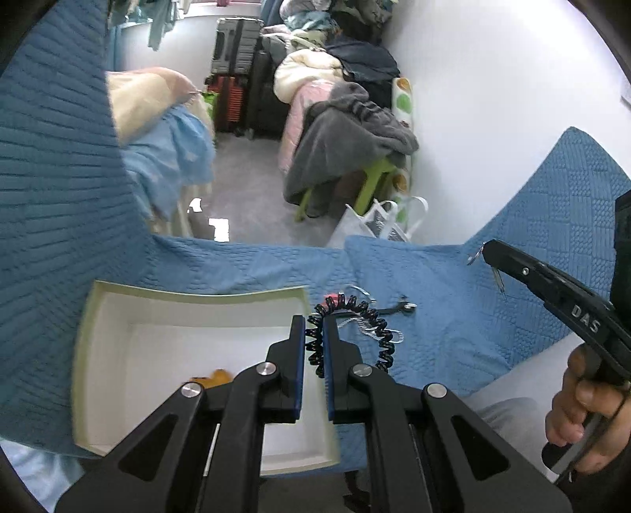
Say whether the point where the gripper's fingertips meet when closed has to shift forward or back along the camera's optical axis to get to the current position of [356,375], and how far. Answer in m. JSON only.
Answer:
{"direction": "back", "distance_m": 0.057}

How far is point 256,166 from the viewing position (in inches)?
49.96

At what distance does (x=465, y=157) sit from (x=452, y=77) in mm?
359

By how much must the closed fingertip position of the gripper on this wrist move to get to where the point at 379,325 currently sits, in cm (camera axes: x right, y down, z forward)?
(4.2, 0.5, 1.2)

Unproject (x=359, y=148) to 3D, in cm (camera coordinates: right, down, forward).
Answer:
(14.5, -34.6, 68.5)

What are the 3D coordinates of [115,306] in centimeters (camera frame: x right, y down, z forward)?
(-23.6, 5.4, 21.4)

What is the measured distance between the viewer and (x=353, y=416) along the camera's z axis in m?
0.065

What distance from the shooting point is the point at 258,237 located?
0.968 m

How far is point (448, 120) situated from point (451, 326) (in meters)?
0.745

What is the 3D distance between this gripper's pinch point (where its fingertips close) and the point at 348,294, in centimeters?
25.7

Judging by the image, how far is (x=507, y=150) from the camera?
0.475 meters

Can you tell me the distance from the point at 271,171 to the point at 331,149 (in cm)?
60.9

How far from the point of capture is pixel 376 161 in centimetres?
69.4

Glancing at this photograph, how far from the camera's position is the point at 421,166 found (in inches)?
34.15

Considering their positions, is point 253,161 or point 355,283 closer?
point 355,283

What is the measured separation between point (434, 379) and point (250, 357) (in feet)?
0.959

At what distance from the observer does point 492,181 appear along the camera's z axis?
547 mm

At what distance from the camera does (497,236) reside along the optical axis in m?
0.465

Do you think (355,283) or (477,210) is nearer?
(355,283)

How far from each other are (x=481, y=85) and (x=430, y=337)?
818 millimetres

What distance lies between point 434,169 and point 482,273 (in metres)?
0.490

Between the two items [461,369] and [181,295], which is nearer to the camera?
[181,295]

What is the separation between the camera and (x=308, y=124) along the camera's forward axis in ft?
2.734

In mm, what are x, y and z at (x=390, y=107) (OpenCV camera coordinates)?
(352, -698, 904)

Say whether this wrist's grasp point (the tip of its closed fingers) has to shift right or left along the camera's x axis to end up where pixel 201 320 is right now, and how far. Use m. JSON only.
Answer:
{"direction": "left", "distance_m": 0.136}

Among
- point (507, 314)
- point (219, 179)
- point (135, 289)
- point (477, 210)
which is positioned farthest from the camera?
point (219, 179)

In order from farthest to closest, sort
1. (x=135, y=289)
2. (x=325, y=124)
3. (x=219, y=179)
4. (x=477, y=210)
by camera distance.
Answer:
(x=219, y=179) > (x=325, y=124) > (x=477, y=210) > (x=135, y=289)
